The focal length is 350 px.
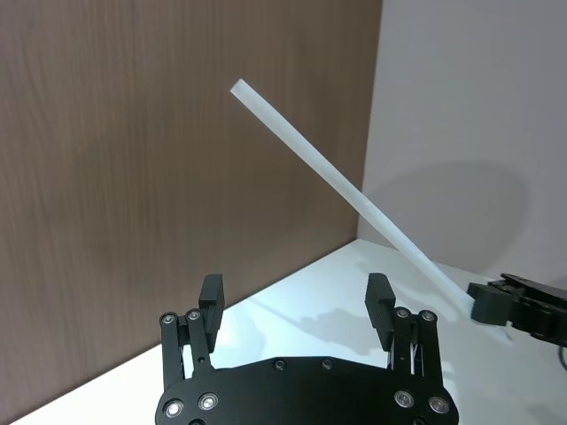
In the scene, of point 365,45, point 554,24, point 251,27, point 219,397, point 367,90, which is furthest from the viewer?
point 367,90

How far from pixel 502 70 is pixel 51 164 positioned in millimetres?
721

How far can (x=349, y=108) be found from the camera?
73.2 centimetres

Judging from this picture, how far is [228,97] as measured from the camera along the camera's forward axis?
0.479 m

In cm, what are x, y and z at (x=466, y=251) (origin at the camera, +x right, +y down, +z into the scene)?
(39.3, 8.0, 74.1)

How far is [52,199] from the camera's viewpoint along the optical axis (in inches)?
13.43

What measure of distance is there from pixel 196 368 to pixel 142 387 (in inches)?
13.25

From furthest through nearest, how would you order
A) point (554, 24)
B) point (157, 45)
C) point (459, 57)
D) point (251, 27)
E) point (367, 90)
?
point (367, 90), point (459, 57), point (554, 24), point (251, 27), point (157, 45)

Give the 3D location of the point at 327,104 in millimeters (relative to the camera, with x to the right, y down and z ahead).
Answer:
(86, -209, 666)

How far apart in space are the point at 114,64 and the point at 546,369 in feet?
2.197

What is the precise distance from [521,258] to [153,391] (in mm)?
688

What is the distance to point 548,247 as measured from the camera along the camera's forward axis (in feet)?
2.113

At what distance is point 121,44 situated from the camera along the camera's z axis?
0.356 metres

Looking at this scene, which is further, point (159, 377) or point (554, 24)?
point (554, 24)

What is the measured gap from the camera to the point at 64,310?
0.375 meters

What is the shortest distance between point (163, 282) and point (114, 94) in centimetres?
24.3

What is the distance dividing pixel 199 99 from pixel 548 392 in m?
0.582

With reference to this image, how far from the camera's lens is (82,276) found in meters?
0.383

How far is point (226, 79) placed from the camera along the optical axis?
0.468 meters

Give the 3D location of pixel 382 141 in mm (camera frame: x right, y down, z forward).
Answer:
(231, -170, 807)

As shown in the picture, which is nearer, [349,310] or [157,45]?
[157,45]

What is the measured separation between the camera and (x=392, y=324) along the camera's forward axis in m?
0.155

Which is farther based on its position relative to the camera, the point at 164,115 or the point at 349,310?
the point at 349,310
